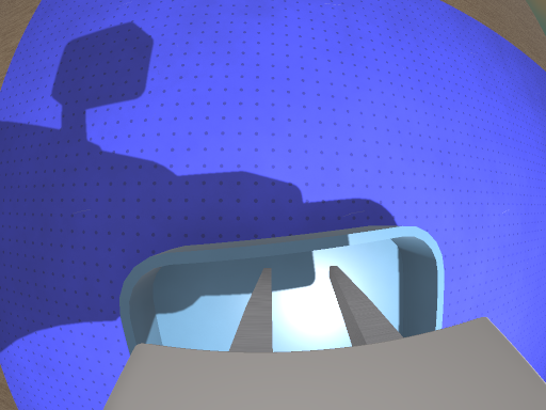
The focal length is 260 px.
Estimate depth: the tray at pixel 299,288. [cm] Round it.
The depth is 18 centimeters.
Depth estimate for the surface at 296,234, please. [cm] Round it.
It's roughly 18 centimeters from the lens.
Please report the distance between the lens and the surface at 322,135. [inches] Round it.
Close to 8 inches.
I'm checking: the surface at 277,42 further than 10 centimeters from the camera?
yes
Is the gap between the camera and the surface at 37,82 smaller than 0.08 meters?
no
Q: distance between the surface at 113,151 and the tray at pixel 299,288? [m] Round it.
Somewhere around 0.17 meters.
